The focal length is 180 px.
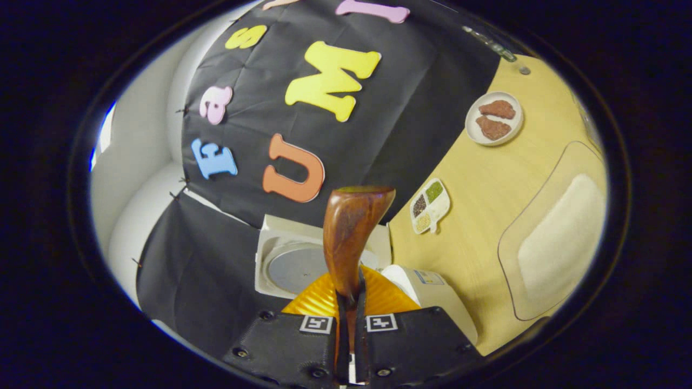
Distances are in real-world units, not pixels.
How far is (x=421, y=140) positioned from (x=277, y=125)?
1.874 ft

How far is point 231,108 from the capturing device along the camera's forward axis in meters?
0.58

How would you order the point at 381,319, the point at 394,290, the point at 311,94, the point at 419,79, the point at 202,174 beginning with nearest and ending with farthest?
the point at 381,319 → the point at 394,290 → the point at 419,79 → the point at 311,94 → the point at 202,174

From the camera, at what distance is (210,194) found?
77.8 centimetres

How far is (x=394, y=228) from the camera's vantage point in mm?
700

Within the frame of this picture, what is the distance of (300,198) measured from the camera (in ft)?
2.47

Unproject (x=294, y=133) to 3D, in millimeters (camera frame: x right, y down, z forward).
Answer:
(-208, -291, 628)

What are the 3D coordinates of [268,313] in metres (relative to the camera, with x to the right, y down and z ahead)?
(-0.039, 0.066, 0.062)

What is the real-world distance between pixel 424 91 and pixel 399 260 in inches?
27.10

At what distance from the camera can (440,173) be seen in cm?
53.0

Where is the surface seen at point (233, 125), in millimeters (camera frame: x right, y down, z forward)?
(-530, -387, 615)

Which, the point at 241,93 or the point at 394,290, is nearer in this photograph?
the point at 394,290

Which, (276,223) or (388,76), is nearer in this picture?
(276,223)

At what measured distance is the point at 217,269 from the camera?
30.44 inches

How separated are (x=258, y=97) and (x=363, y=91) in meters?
0.45

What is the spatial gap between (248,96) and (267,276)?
30.98 inches

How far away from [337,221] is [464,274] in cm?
37.8

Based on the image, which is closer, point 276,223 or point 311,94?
point 276,223

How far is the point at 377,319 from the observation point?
6.2cm

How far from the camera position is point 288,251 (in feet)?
0.82

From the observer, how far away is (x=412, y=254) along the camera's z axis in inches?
20.10

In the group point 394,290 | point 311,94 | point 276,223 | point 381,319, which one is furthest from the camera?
point 311,94

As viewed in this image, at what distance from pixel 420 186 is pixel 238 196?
87.3 cm
